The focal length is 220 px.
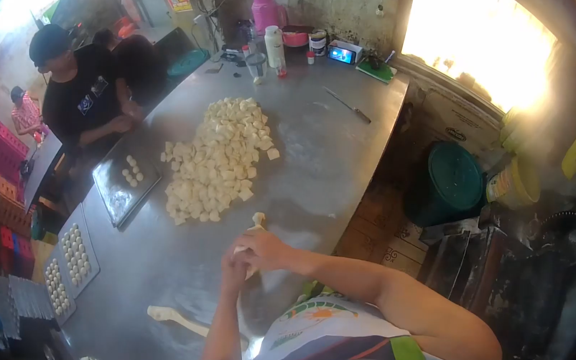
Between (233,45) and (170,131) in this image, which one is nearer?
(170,131)

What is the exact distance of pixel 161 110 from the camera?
102.0 centimetres

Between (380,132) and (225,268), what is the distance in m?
0.777

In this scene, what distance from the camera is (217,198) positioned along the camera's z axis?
74.8 cm

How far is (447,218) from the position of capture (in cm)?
117.3

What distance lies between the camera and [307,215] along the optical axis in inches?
29.43

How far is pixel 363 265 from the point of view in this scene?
409 millimetres

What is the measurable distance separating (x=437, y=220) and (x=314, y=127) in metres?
1.081

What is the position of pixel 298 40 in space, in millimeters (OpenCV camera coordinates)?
(60, -778, 1057)

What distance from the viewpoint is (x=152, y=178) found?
823mm

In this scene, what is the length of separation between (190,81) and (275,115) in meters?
0.621

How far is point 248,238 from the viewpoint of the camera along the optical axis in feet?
1.632

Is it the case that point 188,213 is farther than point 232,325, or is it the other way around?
point 188,213

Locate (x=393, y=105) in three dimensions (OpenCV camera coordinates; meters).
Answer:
(0.506, -0.351, 0.923)

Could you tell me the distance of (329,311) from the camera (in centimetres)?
35.1

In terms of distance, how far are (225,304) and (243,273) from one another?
9.1cm

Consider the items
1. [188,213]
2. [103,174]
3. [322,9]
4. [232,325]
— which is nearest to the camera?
[232,325]

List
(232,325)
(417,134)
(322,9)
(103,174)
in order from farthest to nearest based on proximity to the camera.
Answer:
1. (417,134)
2. (322,9)
3. (103,174)
4. (232,325)

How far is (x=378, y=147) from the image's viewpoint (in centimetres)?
83.4

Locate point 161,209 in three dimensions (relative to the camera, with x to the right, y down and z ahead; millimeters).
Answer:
(-510, 126, 783)

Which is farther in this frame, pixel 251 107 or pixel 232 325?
pixel 251 107

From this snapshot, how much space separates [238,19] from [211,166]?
1111mm

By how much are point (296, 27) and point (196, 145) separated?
34.64 inches
